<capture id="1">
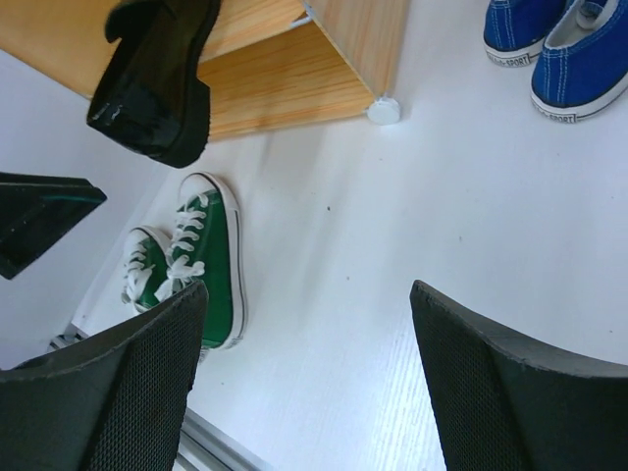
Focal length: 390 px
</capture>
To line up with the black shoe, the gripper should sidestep left.
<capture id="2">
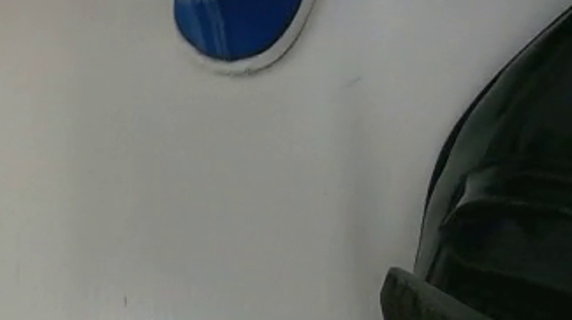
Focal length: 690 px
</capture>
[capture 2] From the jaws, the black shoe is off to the right as seen in the photo.
